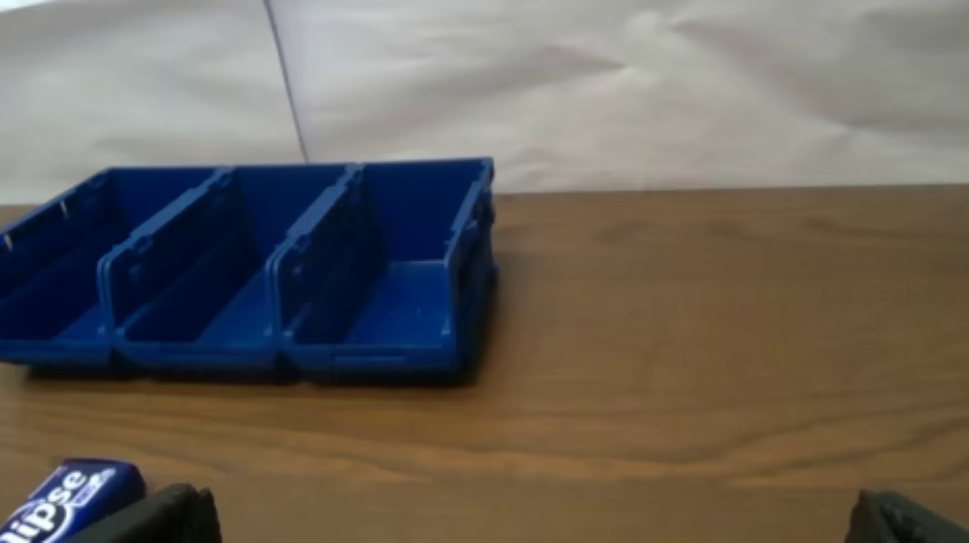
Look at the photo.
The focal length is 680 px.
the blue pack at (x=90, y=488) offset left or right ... Left: 8.0 in.
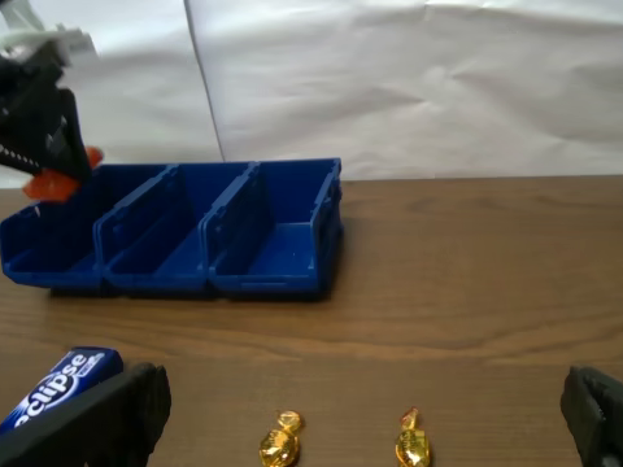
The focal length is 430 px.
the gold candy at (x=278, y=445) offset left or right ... Left: 2.3 in.
